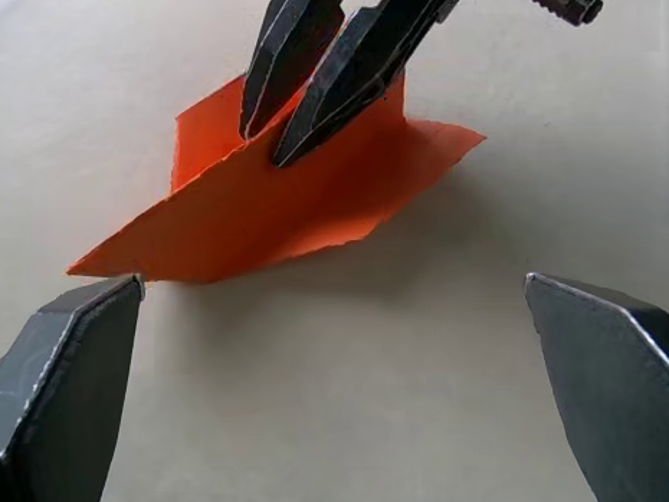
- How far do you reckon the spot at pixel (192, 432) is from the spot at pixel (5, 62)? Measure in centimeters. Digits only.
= 17.8
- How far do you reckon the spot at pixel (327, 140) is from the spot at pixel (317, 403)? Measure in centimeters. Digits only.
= 7.7
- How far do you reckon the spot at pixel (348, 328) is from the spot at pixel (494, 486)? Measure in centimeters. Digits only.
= 5.7
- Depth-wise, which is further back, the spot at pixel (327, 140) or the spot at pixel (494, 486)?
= spot at pixel (327, 140)
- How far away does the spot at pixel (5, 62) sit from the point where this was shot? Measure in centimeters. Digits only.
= 22.4
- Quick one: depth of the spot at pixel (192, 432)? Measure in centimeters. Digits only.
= 14.6
